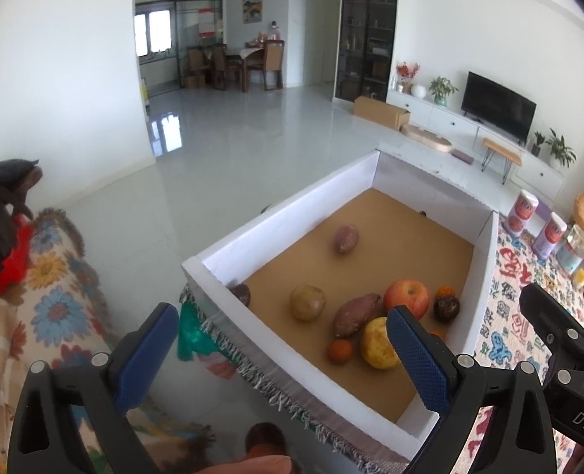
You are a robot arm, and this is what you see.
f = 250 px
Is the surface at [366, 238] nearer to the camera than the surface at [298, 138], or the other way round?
The surface at [366, 238].

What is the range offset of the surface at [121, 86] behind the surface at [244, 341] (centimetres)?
Roughly 92.5 centimeters.

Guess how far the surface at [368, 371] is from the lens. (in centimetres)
Roughly 27.8 centimeters.

